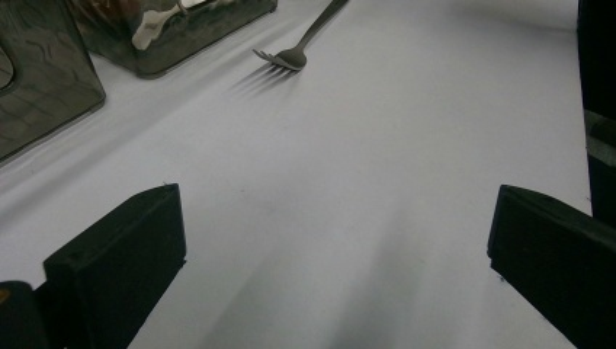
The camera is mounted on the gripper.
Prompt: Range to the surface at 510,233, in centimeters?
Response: 8

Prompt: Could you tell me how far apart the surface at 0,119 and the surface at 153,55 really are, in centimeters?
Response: 8

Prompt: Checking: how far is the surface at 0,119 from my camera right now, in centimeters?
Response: 14

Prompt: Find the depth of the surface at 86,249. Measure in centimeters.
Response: 6

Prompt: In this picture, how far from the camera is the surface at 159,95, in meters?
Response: 0.19

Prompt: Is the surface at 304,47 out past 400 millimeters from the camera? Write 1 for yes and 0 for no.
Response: 0

